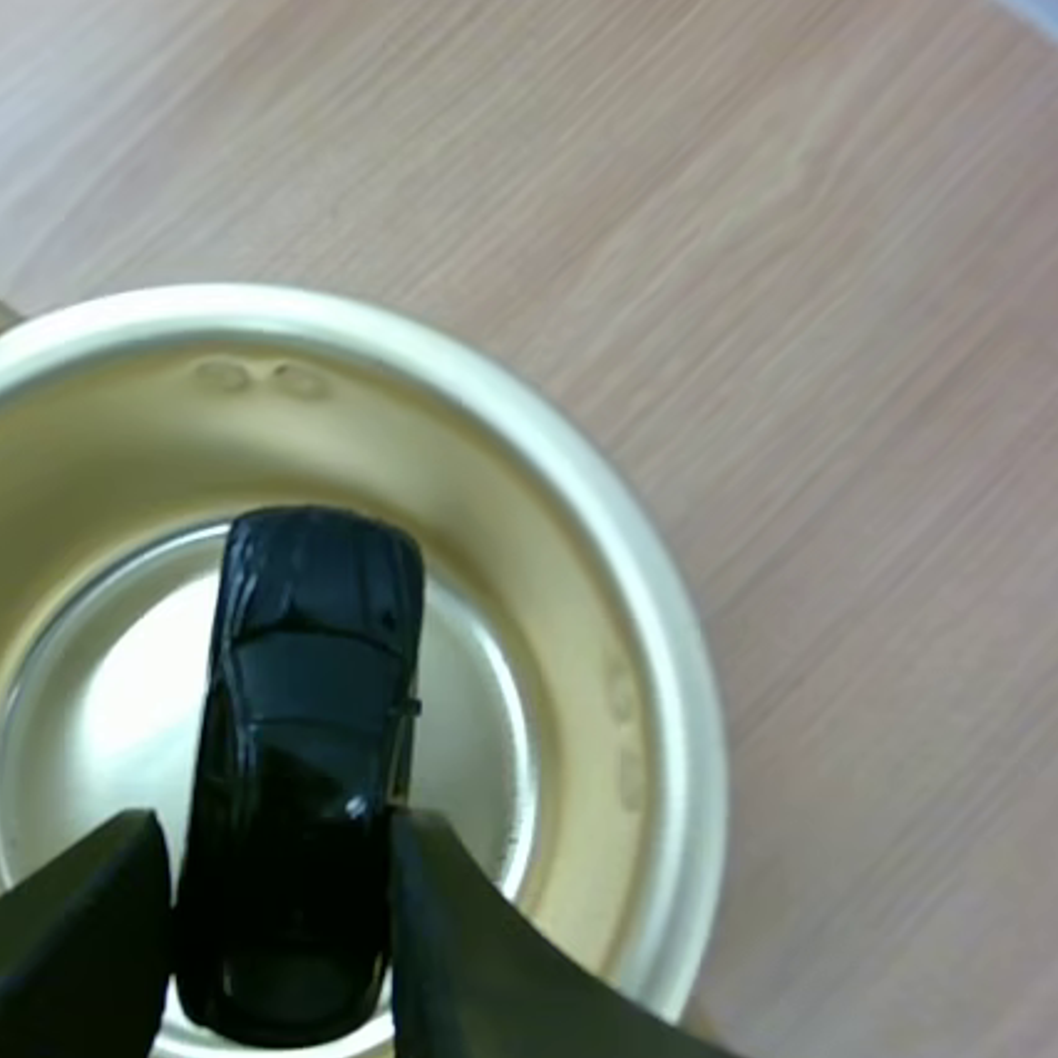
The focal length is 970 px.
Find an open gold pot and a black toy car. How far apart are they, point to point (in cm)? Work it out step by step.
Open gold pot: pixel (654, 731), depth ≈ 14.9 cm
Black toy car: pixel (304, 691), depth ≈ 11.5 cm
Offset in the image plane ≈ 5.2 cm
Depth offset = 14.9 − 11.5 = 3.4 cm
Distance = √(offset in the image plane² + depth offset²) = √(5.2² + 3.4²) = 6.2 cm
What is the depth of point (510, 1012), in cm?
6.8
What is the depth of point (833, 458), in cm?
23.4
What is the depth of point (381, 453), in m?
0.172
